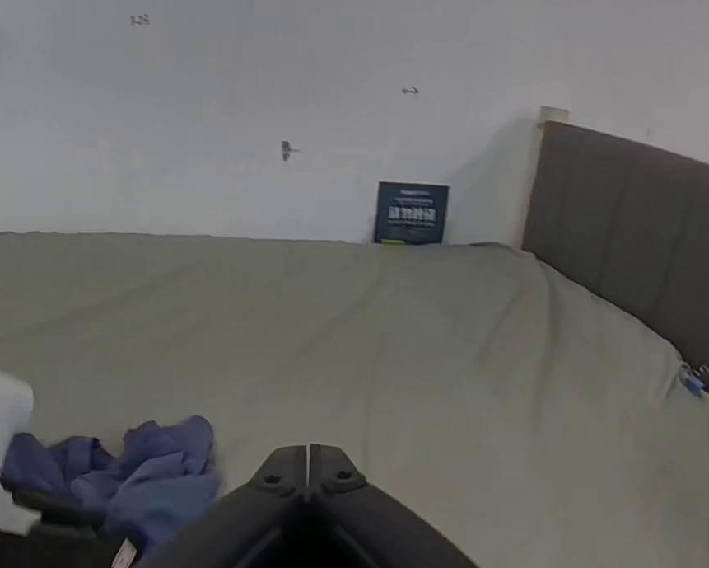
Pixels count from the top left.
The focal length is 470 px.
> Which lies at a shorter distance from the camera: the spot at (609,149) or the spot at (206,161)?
The spot at (609,149).
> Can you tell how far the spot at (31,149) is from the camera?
88.0 cm.
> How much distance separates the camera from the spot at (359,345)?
61.6 cm.
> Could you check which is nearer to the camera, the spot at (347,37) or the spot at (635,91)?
The spot at (347,37).
